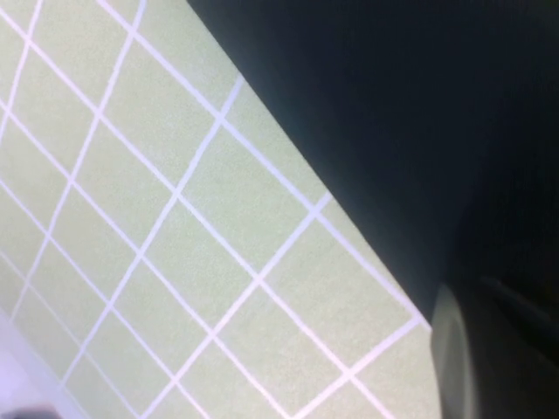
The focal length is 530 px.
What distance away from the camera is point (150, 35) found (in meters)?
0.203

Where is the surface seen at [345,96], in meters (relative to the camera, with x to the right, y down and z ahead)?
(0.020, -0.036, 0.155)

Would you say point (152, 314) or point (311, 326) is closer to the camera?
point (311, 326)

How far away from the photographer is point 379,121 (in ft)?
0.496

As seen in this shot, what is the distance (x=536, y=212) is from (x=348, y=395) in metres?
0.104

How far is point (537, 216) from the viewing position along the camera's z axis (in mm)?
135

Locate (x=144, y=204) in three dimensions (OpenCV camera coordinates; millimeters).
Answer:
(-59, -7, 236)

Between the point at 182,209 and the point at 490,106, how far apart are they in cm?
13.3

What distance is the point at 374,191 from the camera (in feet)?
0.535

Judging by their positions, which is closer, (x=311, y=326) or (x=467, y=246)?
(x=467, y=246)

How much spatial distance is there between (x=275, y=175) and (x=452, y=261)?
7.0 centimetres

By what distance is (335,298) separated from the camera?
0.637ft

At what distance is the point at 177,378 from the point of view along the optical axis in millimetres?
260

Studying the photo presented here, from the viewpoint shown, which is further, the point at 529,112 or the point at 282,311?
the point at 282,311

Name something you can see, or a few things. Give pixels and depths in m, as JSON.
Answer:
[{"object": "black lid", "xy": [393, 114], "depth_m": 0.148}]

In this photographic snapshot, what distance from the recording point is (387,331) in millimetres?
185

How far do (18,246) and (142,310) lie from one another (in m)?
0.098

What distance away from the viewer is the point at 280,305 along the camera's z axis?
0.211 m
